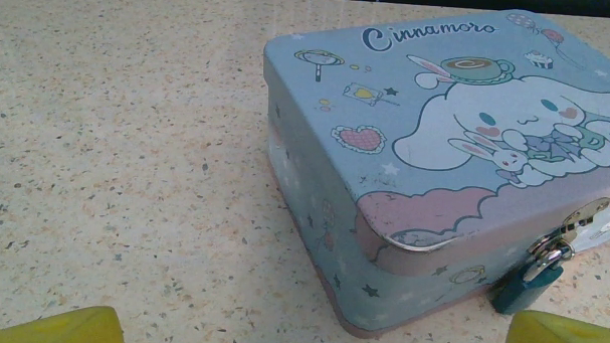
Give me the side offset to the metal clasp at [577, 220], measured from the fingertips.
right by 9.9 cm
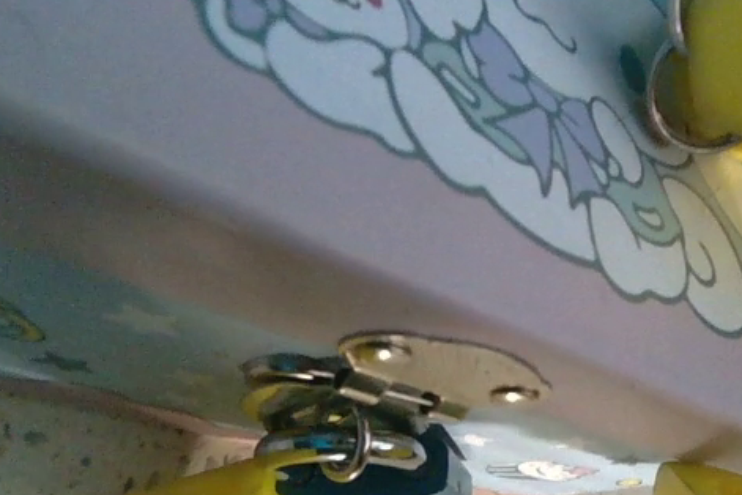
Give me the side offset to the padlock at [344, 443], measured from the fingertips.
left by 1.6 cm
